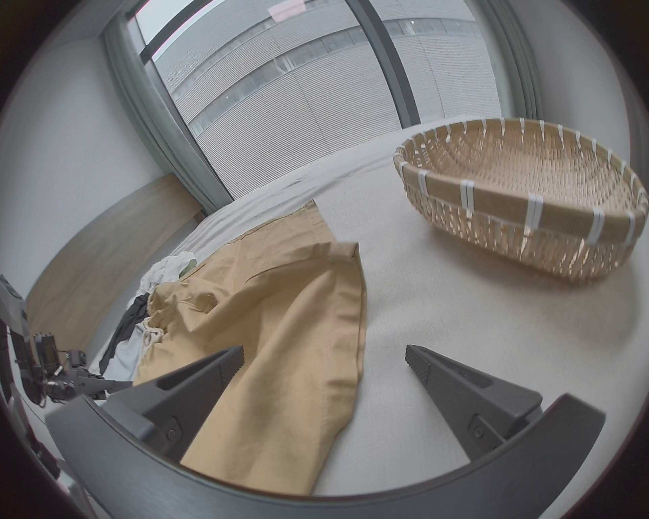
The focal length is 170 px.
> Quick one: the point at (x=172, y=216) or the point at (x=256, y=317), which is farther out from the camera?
point at (x=172, y=216)
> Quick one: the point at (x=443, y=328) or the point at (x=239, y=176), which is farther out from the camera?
point at (x=239, y=176)
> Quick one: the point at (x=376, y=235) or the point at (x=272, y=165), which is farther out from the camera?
point at (x=272, y=165)
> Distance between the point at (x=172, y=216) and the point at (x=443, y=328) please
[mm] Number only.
1431
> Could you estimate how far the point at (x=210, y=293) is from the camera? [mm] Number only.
171
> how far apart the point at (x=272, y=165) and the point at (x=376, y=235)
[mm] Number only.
1161
